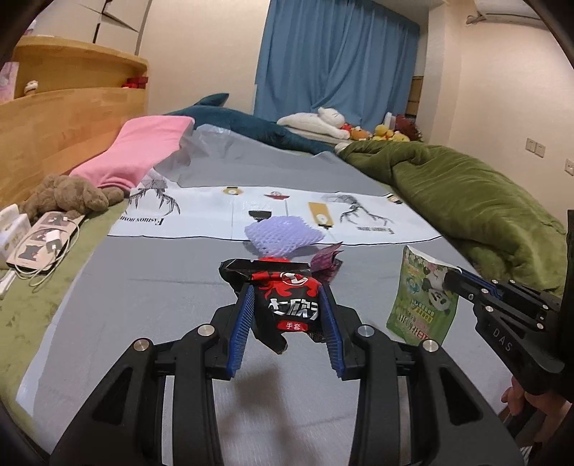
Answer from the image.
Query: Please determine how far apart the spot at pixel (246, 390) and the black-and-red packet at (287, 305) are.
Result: 16.4 centimeters
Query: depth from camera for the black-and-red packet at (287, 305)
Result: 10.8 centimeters
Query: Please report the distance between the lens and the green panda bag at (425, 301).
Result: 18.1 centimeters
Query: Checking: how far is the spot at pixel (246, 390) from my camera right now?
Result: 19.2 centimeters
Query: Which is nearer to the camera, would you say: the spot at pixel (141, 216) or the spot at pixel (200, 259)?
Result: the spot at pixel (200, 259)
